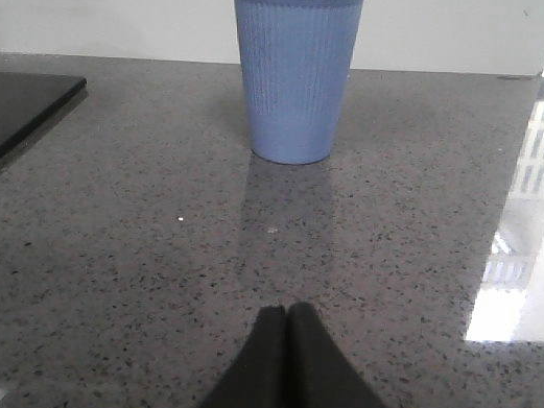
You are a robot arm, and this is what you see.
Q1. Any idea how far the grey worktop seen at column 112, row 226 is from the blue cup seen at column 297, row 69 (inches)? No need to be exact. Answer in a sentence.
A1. The straight-line distance between the grey worktop seen at column 112, row 226 and the blue cup seen at column 297, row 69 is 5 inches.

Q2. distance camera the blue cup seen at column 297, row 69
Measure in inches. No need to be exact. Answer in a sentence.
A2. The blue cup seen at column 297, row 69 is at a depth of 12 inches.

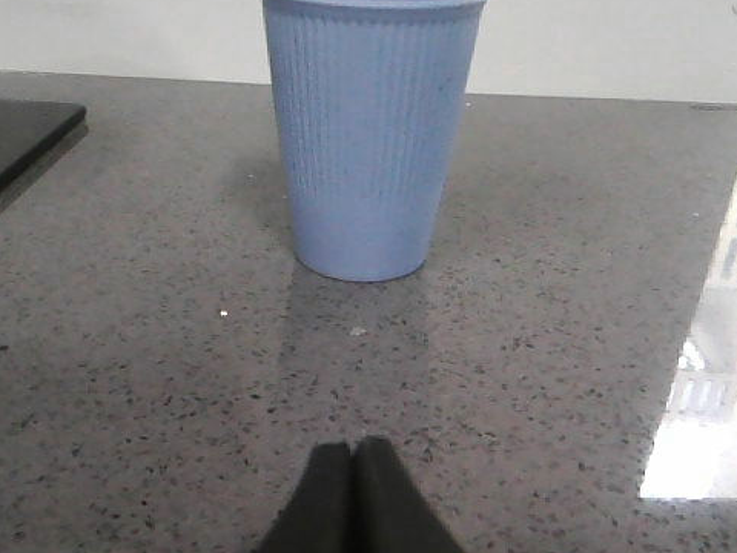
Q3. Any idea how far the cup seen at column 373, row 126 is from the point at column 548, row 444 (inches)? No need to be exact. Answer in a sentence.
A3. The straight-line distance between the cup seen at column 373, row 126 and the point at column 548, row 444 is 5 inches.

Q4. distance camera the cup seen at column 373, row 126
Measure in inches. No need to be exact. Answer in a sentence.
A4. The cup seen at column 373, row 126 is at a depth of 10 inches.

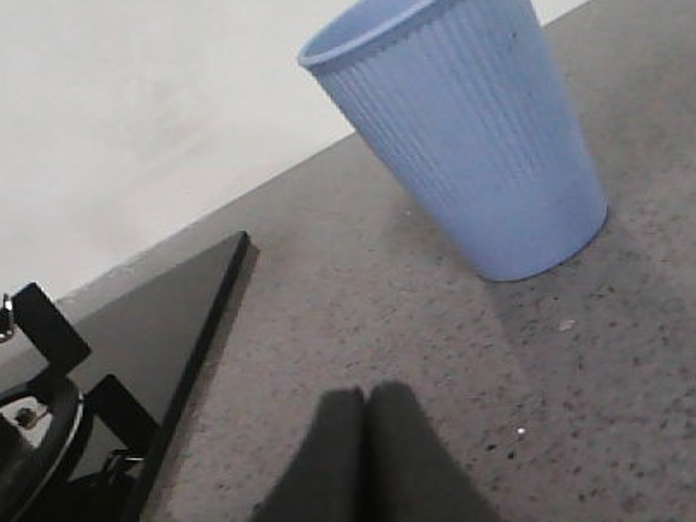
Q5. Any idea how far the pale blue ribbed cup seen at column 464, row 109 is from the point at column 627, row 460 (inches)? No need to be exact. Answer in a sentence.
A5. The straight-line distance between the pale blue ribbed cup seen at column 464, row 109 and the point at column 627, row 460 is 5 inches.

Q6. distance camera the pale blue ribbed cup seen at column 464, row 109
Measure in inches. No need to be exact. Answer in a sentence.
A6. The pale blue ribbed cup seen at column 464, row 109 is at a depth of 10 inches.

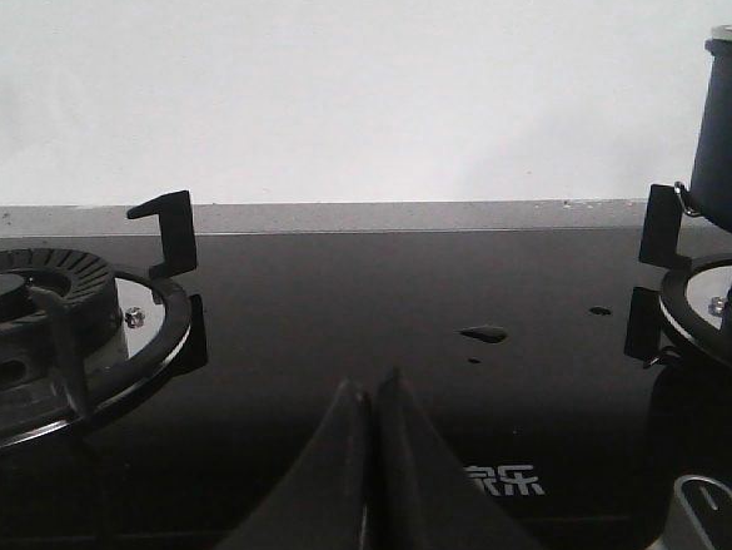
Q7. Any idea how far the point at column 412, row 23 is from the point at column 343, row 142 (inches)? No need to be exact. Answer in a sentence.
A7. The straight-line distance between the point at column 412, row 23 and the point at column 343, row 142 is 5 inches.

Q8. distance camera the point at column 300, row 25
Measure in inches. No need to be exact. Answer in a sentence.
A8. The point at column 300, row 25 is at a depth of 20 inches.

